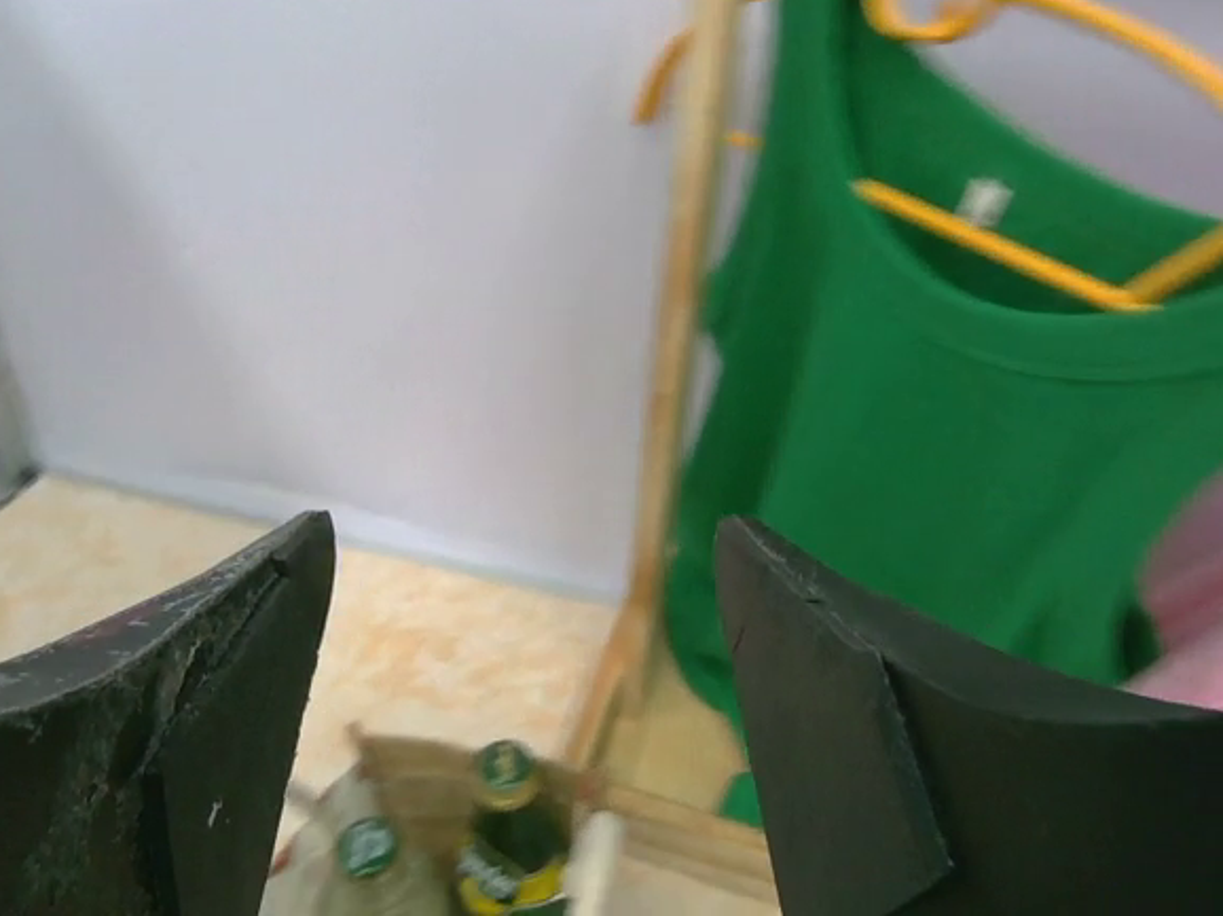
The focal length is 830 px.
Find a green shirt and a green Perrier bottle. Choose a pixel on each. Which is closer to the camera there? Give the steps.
Green shirt: pixel (980, 441), depth ≈ 33.4 cm
Green Perrier bottle: pixel (515, 851), depth ≈ 38.6 cm
Depths: 33.4 < 38.6
Closer to the camera: green shirt
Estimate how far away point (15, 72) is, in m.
0.633
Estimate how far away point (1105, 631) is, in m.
0.313
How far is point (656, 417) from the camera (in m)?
0.457
